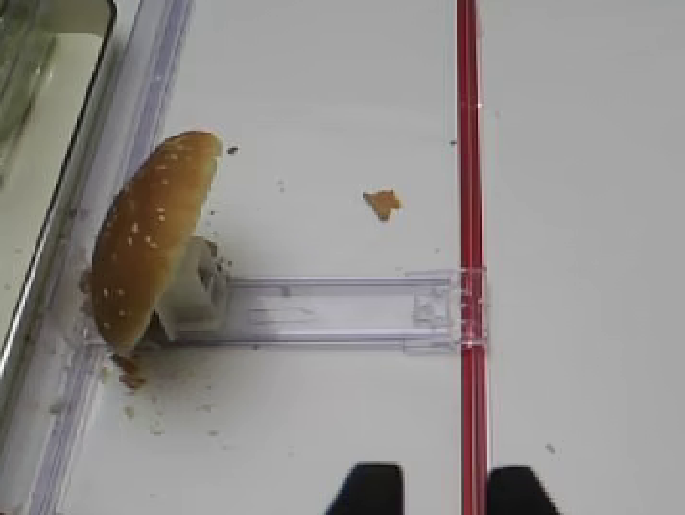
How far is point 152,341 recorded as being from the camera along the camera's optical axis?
1.348 ft

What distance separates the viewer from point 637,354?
382 millimetres

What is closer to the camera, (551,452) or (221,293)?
(551,452)

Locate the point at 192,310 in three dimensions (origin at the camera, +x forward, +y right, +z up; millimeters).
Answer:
(395, -61, -22)

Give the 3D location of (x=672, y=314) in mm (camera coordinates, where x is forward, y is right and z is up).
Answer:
(392, 142, -24)

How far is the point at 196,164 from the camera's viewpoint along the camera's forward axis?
1.179ft

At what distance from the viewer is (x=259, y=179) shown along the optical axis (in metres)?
0.466

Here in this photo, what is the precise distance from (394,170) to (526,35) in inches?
4.79

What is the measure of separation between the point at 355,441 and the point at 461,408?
44mm

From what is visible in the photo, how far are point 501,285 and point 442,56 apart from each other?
15.7 cm

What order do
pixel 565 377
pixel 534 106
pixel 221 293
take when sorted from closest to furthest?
pixel 565 377 → pixel 221 293 → pixel 534 106

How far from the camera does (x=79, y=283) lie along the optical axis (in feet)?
1.433

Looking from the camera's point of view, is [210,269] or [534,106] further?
[534,106]

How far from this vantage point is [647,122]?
0.464 meters

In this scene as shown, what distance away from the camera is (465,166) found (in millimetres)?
458

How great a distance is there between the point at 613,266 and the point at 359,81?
0.571 feet

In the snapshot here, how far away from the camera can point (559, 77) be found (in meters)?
0.490
